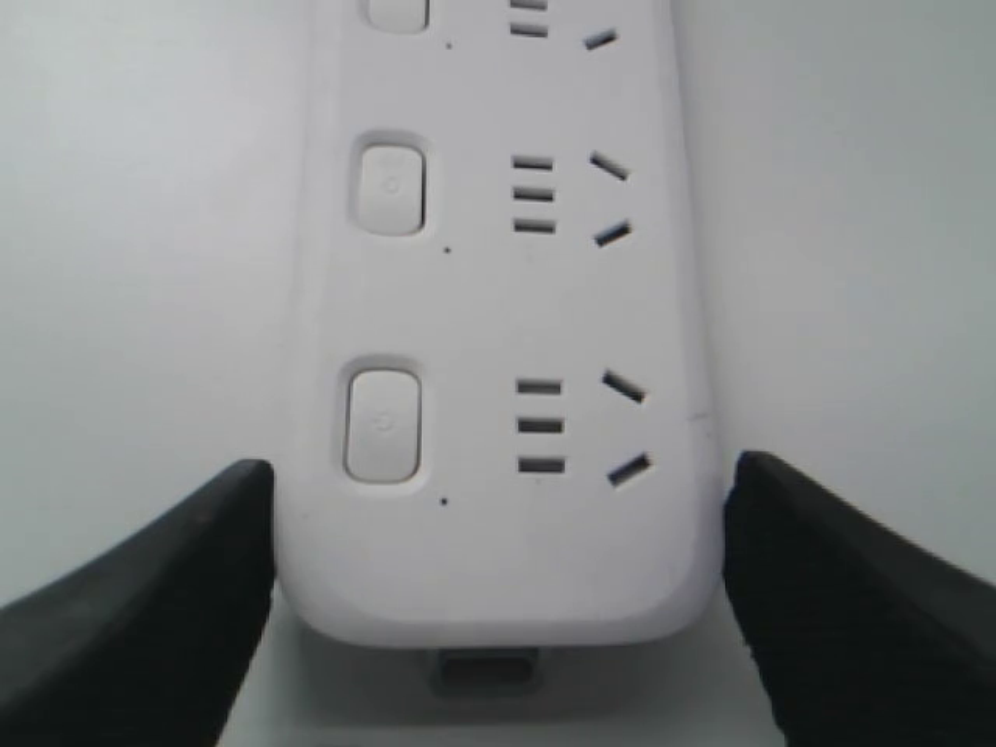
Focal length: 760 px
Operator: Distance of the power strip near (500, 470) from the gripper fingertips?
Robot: approx 12 millimeters
